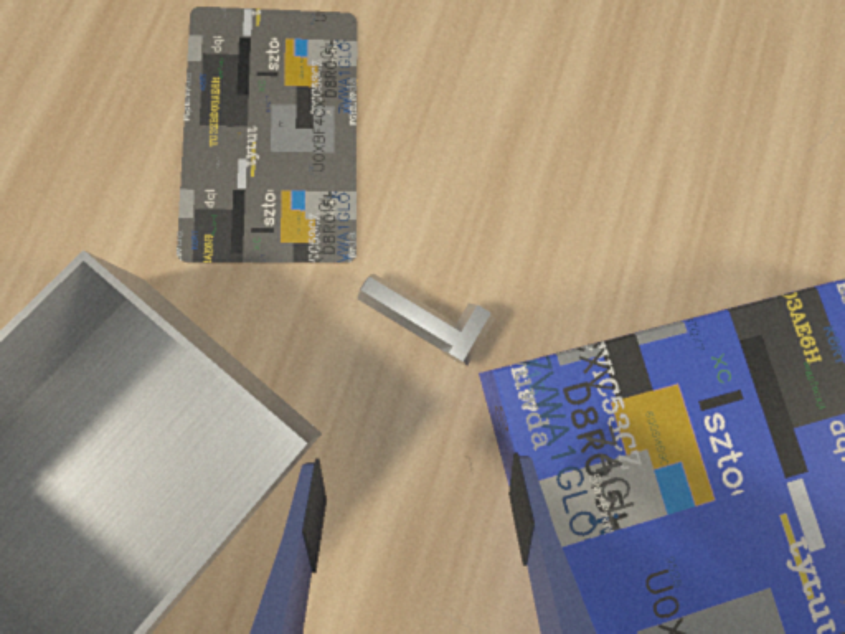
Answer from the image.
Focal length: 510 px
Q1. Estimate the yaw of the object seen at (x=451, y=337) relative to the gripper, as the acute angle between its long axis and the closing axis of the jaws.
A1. Approx. 33°

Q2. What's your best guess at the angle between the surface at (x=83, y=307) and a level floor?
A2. Approx. 90°

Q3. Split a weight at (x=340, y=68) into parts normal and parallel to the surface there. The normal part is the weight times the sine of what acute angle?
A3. Approx. 90°

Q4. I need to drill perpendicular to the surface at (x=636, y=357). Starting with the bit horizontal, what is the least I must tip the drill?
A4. Approx. 90°

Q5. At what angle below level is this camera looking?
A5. Approx. 80°

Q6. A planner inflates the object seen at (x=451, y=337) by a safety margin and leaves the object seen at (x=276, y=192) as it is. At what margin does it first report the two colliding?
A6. Approx. 0.3 inches

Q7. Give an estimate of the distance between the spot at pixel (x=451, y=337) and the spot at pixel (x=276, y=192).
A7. Approx. 2.8 inches

